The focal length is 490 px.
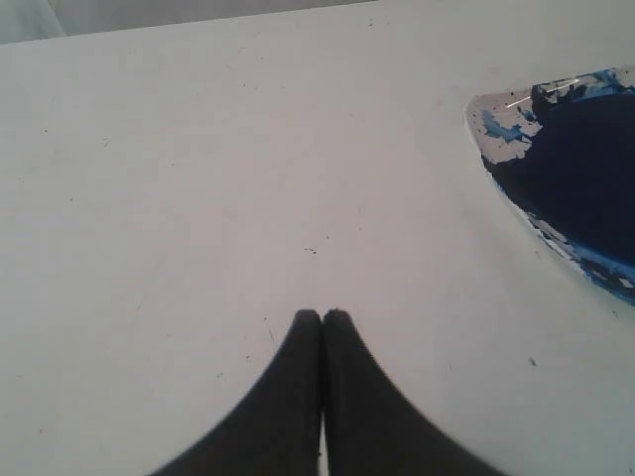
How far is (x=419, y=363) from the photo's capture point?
9.96 inches

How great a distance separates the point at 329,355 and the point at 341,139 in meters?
0.342

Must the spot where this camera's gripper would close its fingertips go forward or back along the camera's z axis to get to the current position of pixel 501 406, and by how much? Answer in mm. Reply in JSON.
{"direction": "forward", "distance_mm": 113}

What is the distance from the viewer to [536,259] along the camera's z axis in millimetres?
297

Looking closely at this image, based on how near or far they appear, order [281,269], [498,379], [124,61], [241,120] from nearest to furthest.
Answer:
1. [498,379]
2. [281,269]
3. [241,120]
4. [124,61]

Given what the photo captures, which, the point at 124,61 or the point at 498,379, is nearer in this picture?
the point at 498,379

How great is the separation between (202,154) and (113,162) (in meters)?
0.082

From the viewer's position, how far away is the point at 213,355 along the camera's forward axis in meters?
0.273

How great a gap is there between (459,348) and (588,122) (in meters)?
0.231

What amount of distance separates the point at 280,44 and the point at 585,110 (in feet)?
1.158

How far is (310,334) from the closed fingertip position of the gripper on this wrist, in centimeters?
2.1

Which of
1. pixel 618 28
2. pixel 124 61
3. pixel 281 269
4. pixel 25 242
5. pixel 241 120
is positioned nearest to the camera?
pixel 281 269

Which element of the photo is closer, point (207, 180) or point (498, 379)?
point (498, 379)

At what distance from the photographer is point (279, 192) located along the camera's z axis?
1.232 feet

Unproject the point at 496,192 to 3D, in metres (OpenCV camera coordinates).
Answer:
(0.127, -0.017, 0.346)

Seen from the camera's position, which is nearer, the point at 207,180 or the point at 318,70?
the point at 207,180

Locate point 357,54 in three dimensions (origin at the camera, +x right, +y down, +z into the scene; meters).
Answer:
(0.046, -0.181, 0.546)

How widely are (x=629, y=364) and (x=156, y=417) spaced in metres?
0.236

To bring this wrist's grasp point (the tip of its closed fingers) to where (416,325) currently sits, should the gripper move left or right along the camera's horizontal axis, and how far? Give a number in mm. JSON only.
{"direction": "right", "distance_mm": 53}

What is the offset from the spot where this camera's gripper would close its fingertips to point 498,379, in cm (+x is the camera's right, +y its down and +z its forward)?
(8.8, 4.8, 12.3)

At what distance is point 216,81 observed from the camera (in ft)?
1.780

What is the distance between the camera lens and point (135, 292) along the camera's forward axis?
0.317 meters

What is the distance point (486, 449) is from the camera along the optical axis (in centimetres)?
21.8

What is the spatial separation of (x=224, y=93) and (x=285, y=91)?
66mm

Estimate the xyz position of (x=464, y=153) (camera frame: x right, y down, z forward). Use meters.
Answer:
(0.117, -0.050, 0.385)

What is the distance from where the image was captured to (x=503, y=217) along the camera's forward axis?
0.327 meters

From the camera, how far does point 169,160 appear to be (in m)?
0.431
